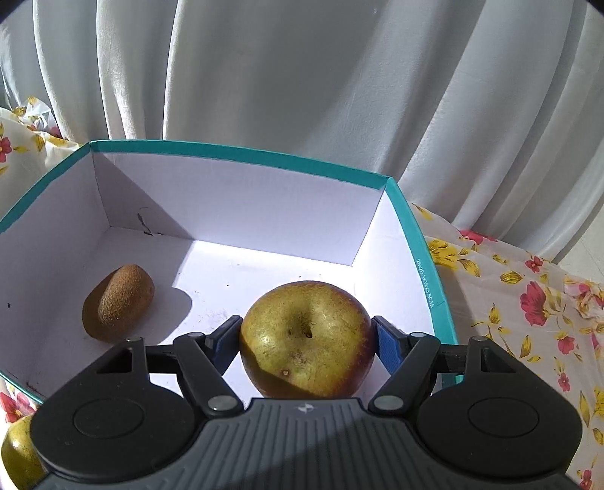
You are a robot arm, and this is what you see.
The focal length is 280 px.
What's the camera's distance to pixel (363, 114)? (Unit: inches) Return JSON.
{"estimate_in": 12.6}
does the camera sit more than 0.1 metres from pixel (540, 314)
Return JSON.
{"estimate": true}
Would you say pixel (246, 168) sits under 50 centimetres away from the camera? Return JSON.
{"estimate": true}
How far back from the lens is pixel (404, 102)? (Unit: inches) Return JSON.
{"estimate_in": 11.6}
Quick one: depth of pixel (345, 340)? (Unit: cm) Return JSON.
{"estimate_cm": 10.9}
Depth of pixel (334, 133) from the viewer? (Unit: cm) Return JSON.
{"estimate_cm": 34.6}
